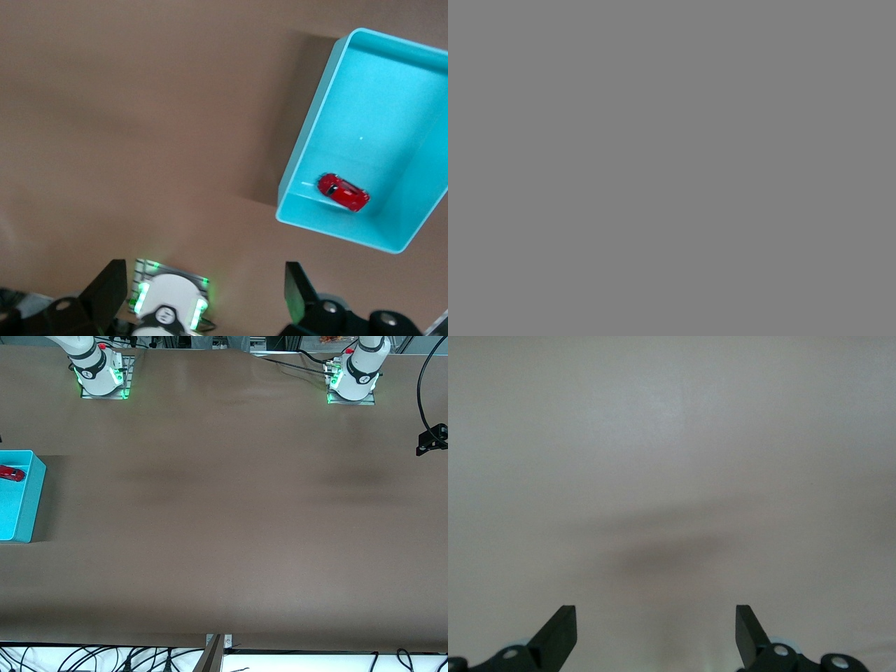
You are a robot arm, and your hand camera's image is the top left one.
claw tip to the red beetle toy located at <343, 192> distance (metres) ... 0.401
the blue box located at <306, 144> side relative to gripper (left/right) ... right
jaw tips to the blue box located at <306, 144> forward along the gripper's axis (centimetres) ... 23.4
